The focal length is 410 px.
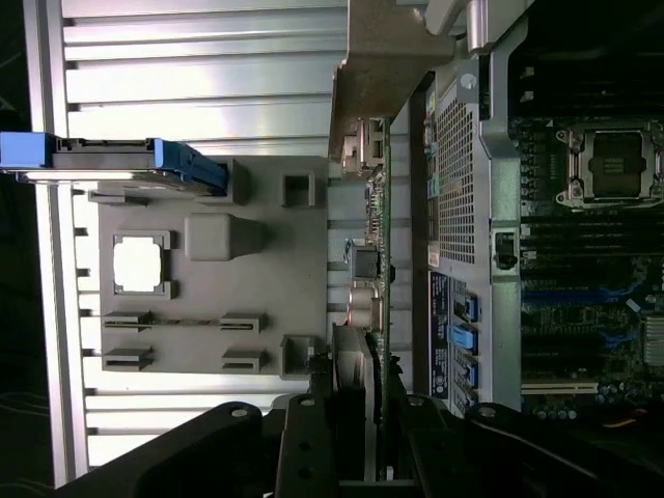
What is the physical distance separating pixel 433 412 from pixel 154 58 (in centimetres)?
41.1

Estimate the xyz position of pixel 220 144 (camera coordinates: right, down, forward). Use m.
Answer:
(-0.105, -0.104, 0.389)

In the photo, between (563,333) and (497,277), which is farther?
(563,333)

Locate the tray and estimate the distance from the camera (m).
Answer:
[206, 348], 0.391 m

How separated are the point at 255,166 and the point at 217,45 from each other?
0.121 m

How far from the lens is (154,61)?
0.387 m

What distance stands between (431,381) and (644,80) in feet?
1.070

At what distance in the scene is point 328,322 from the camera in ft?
1.288

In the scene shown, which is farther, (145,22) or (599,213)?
(145,22)

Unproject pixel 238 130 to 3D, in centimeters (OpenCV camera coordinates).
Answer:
(-8.8, -11.8, 38.7)

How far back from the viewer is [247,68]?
1.258ft

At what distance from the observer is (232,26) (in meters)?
0.382

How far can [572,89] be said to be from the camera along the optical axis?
35.5 cm

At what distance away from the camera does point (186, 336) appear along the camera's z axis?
391mm

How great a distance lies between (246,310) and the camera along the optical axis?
1.279 ft

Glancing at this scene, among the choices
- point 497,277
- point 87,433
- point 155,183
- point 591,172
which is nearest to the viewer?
point 497,277

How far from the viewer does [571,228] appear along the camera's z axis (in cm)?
36.2

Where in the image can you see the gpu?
[375, 244]

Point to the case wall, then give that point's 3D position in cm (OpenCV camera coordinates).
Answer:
(457,156), at (8.5, -6.6, 27.5)

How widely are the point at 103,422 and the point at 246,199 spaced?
269mm
